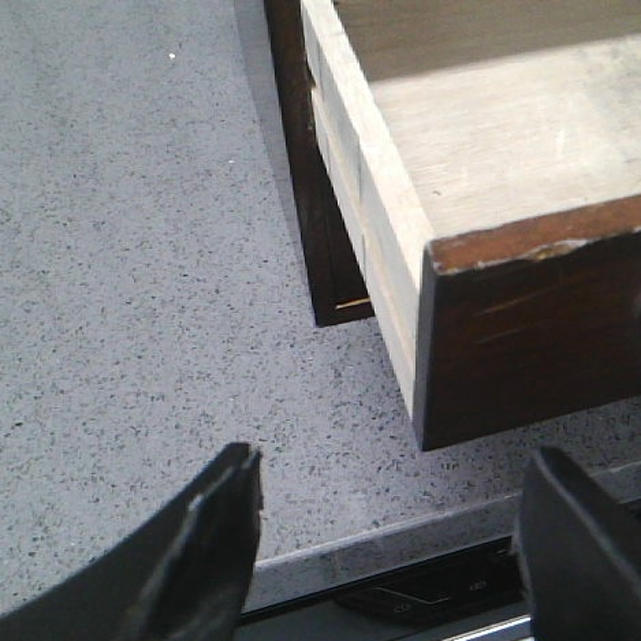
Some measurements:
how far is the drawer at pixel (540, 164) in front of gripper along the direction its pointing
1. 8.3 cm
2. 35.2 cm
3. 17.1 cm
3
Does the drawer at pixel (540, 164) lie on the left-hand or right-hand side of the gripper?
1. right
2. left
1
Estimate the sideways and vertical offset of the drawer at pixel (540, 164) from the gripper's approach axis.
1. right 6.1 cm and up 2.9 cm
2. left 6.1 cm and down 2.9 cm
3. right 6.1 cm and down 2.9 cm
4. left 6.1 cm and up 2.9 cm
1
